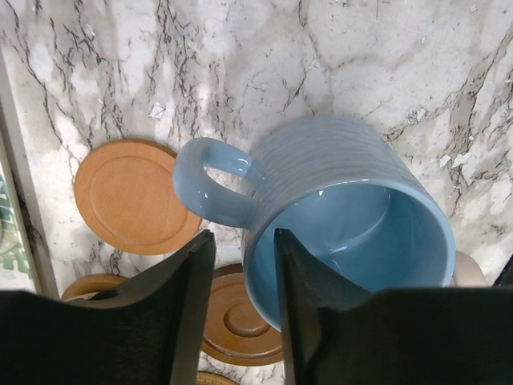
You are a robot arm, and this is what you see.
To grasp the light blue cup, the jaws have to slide right.
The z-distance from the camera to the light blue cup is 4.6 inches.
